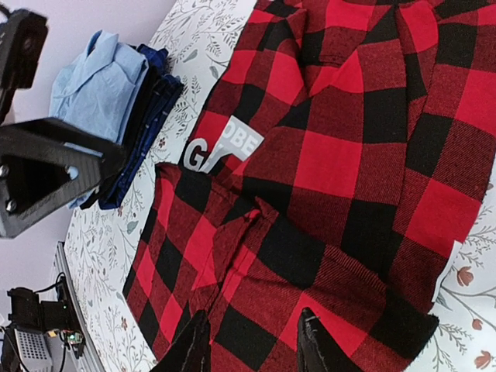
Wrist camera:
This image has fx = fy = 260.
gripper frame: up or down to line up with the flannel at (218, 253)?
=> down
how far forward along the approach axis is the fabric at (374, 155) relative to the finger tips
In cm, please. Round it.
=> about 8cm
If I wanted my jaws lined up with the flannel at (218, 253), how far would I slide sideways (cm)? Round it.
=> 2cm to the left
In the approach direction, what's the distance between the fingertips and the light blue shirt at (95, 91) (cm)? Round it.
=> about 25cm
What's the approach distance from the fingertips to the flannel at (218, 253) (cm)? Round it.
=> about 7cm
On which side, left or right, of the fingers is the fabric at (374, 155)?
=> right
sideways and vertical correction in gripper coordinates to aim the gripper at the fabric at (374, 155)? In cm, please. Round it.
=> 8cm to the right, then 4cm up
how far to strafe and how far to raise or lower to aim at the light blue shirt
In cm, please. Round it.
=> 20cm to the left, then 7cm up
